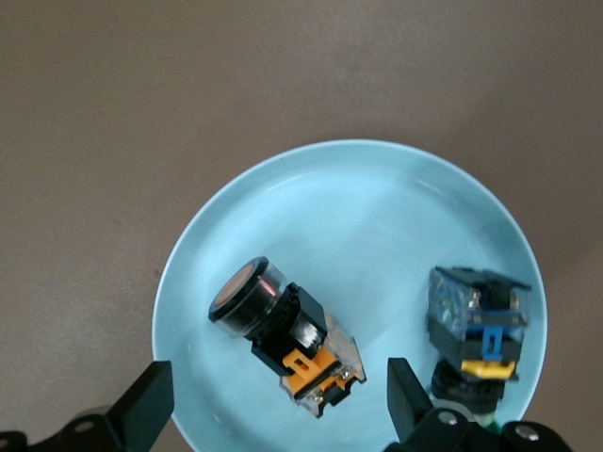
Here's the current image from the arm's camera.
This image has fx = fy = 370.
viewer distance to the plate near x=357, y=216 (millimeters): 180
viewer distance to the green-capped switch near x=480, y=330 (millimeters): 154
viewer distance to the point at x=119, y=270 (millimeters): 184
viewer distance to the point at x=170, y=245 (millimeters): 183
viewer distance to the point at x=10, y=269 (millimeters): 182
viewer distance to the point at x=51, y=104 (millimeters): 173
